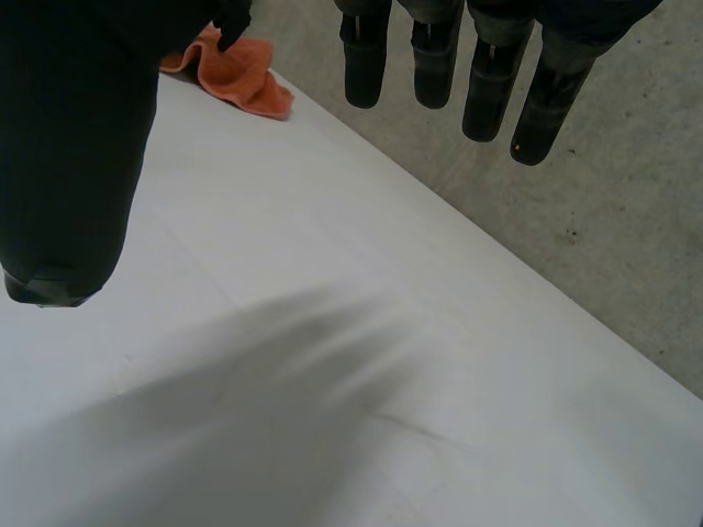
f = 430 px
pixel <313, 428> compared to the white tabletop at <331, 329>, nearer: Pixel <313, 428>.
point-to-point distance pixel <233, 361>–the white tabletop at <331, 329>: 73 millimeters.
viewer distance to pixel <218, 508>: 144 millimeters.
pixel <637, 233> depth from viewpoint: 583 millimeters.
